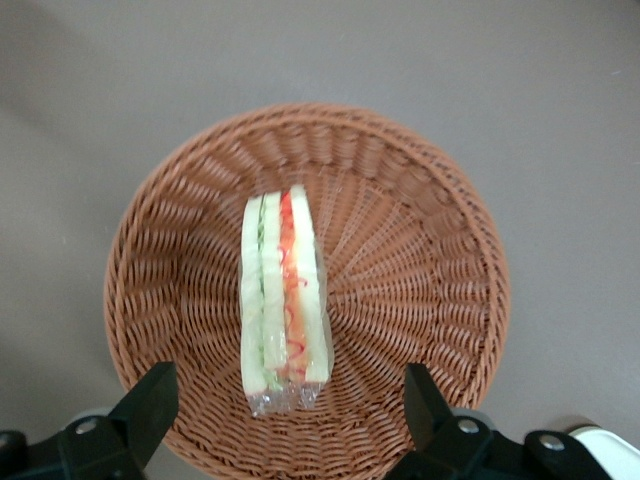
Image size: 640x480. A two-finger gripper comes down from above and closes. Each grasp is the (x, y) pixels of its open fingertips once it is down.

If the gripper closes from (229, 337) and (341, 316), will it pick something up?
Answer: Yes

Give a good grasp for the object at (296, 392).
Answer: [[223, 300], [341, 277]]

